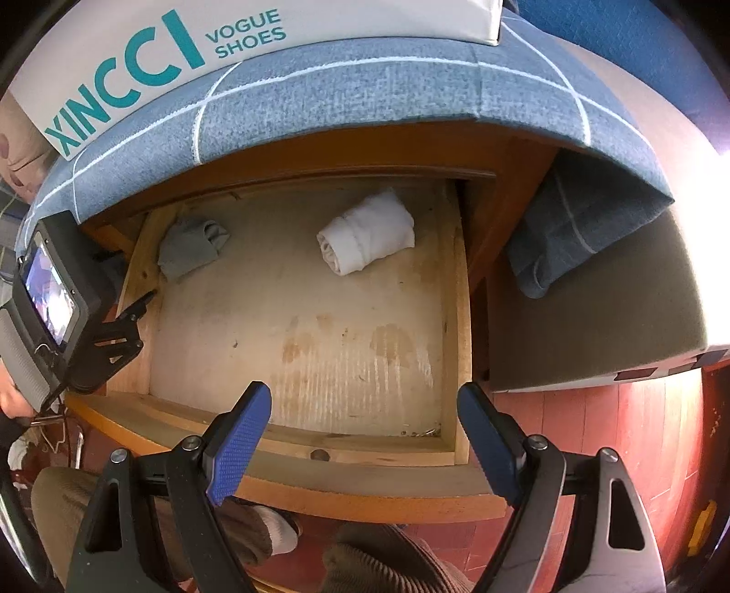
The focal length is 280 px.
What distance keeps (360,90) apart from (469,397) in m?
0.107

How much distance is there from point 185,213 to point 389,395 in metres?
0.367

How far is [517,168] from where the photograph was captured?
0.415 feet

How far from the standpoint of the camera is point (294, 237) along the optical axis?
1.005 ft

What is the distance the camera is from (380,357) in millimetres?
260

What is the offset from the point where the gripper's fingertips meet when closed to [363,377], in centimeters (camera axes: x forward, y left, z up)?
(12.6, 0.3, -2.6)

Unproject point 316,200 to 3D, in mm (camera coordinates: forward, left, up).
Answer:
(318, 60, 134)

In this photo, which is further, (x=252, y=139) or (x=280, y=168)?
(x=280, y=168)

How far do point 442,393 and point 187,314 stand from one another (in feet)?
0.984

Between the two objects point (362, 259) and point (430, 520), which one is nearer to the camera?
point (430, 520)

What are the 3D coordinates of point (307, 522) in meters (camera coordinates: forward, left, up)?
(0.433, 0.116, -0.423)

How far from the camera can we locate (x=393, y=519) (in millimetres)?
106

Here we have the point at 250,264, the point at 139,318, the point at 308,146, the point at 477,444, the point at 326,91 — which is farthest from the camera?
the point at 250,264

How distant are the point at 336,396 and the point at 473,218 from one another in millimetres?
197

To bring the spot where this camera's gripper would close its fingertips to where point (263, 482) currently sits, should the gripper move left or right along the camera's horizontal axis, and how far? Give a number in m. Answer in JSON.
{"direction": "left", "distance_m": 0.053}

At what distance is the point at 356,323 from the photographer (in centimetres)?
27.2

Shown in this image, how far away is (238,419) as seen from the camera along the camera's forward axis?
81 millimetres

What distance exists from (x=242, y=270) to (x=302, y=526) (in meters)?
0.496

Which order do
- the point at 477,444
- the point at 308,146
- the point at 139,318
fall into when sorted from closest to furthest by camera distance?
the point at 477,444
the point at 308,146
the point at 139,318

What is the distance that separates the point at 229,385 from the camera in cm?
26.4

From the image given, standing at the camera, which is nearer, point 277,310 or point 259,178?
point 259,178

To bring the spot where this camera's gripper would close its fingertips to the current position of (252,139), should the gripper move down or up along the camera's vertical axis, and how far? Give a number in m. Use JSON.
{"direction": "up", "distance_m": 0.086}

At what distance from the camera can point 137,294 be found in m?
0.256

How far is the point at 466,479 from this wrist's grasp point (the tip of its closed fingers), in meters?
0.081

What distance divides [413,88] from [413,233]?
217 mm

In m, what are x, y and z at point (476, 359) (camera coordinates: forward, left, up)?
(0.493, -0.207, -0.092)

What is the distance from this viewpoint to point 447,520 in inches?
4.03
